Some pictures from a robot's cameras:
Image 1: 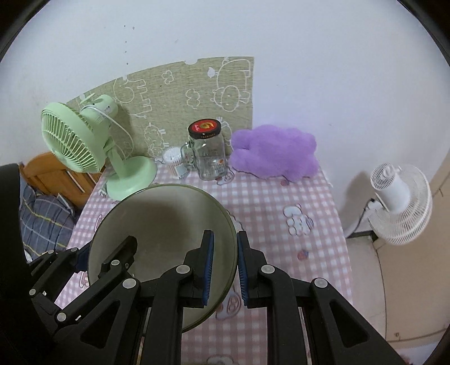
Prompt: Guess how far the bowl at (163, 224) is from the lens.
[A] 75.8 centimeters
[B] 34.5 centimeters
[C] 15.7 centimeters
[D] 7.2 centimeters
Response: C

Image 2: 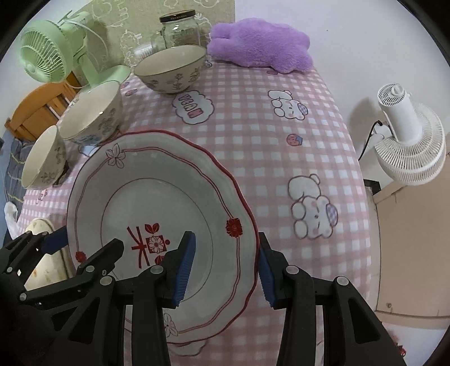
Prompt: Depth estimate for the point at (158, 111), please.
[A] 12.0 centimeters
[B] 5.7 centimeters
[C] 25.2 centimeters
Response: C

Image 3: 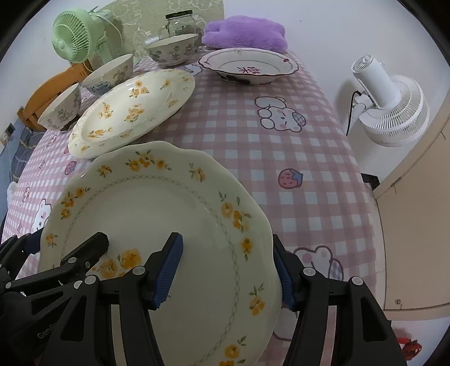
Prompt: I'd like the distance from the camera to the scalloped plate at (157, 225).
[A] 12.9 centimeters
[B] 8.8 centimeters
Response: A

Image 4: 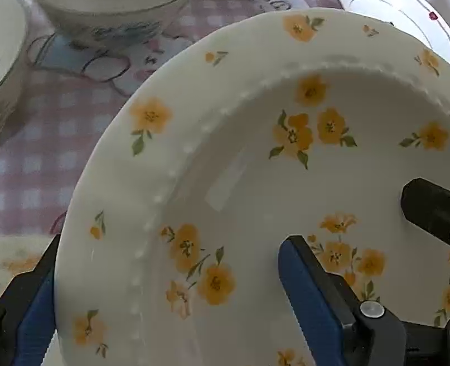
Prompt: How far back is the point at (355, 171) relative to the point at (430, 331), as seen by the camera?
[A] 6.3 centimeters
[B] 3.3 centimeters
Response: A

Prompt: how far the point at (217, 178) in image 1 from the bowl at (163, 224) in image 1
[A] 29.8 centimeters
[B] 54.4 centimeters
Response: A

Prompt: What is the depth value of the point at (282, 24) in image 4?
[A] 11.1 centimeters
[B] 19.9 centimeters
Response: A

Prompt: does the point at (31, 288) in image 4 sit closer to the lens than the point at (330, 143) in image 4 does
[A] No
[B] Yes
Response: B

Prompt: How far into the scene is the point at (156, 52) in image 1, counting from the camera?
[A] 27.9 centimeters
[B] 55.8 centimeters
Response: A

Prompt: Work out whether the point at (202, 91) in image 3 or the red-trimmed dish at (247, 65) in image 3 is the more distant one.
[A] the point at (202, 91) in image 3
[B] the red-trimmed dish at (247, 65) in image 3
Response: B

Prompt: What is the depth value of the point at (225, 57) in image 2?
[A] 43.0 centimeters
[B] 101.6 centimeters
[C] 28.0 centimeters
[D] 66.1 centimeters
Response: C

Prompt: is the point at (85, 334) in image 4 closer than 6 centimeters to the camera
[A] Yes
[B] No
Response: B

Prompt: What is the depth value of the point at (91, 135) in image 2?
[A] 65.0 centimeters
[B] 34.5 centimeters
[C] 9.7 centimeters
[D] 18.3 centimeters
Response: D

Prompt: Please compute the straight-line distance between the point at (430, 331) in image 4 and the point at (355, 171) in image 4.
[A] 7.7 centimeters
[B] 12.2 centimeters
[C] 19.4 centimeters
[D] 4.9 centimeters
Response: A

